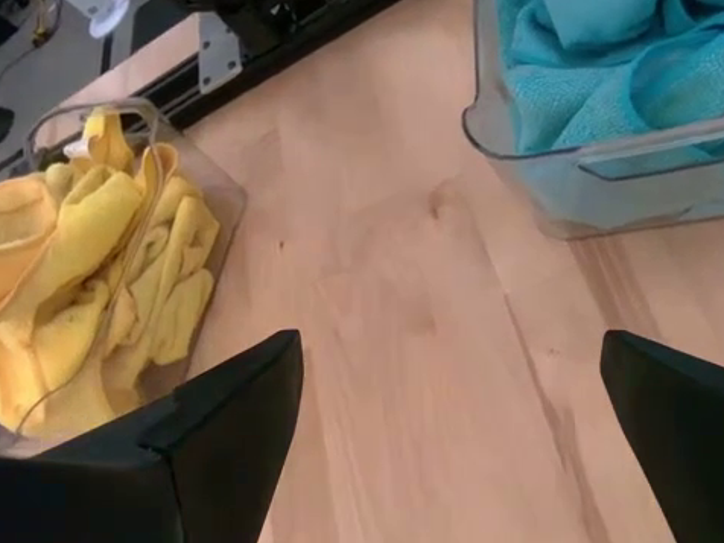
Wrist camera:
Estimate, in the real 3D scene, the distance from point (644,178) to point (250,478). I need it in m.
0.205
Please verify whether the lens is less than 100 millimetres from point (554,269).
no
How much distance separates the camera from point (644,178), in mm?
207
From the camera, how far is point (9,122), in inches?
120.9
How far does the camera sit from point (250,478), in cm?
8.2
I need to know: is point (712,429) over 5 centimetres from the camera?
yes
